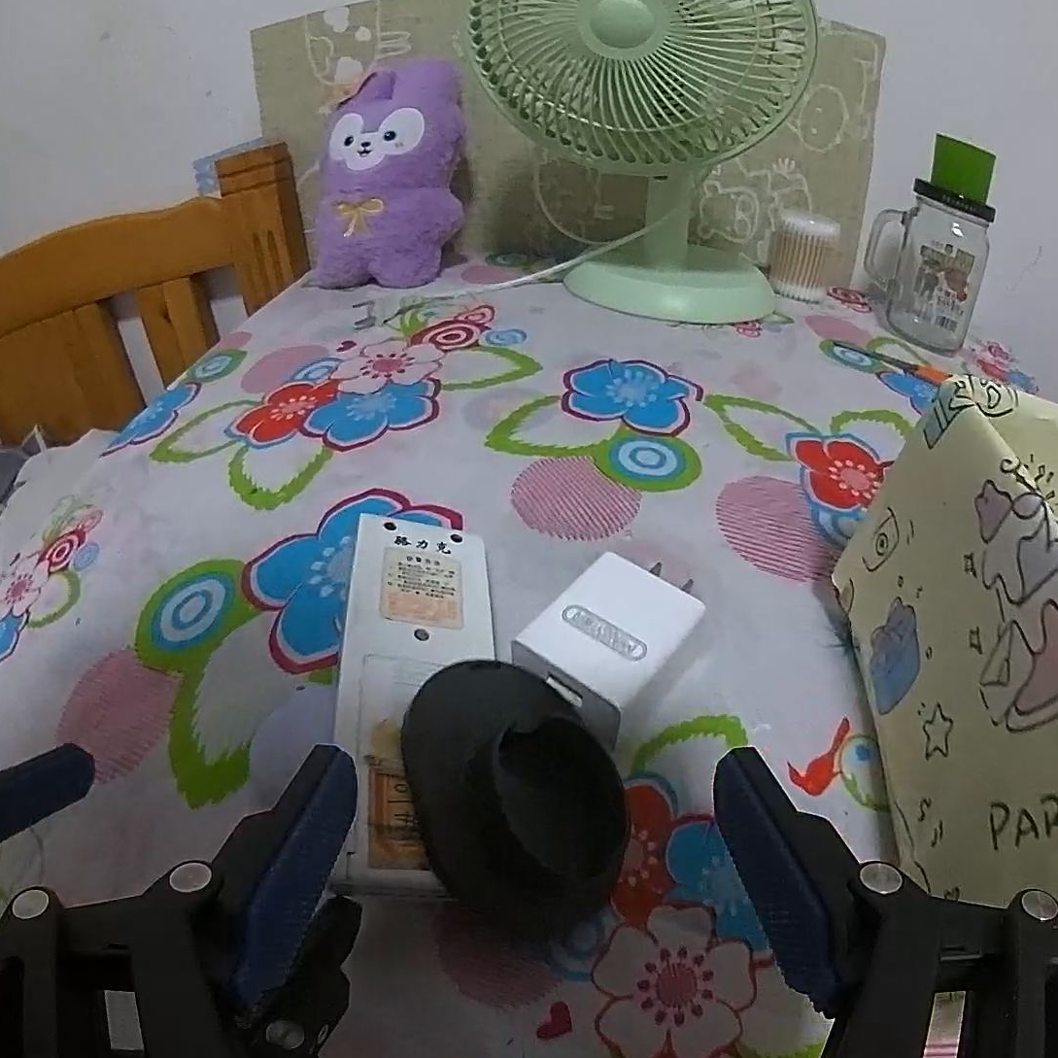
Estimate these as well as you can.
Suppose both were swapped for identical balls at the same spots. Which ball would appear tinier, the purple plush toy at [390, 213] or the white charger at [622, 621]?
the purple plush toy
Suppose someone stood far beyond both objects, looking straight back toward the camera. Which would be nearer to them, the purple plush toy at [390, 213] or the white charger at [622, 621]?
the purple plush toy
Compared with the white charger at [622, 621], which side edge of the frame is the purple plush toy at [390, 213] farther from, left or right?
right
To touch the purple plush toy at [390, 213] and then the white charger at [622, 621], should the gripper travel to the right or left?
right
